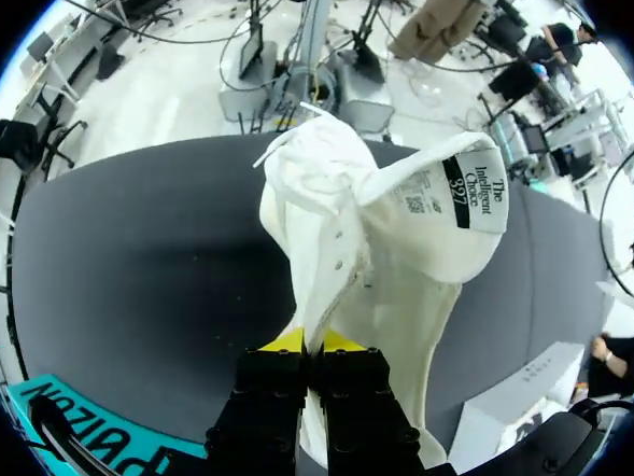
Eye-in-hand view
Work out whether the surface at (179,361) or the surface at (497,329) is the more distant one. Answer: surface at (497,329)
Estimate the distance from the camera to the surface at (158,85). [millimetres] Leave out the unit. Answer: 1088
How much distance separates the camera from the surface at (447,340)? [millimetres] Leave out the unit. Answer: 241
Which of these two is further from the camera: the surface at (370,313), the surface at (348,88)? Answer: surface at (348,88)
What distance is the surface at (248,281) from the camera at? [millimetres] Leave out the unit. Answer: 226
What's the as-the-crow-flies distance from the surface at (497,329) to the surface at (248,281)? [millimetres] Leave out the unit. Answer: 373
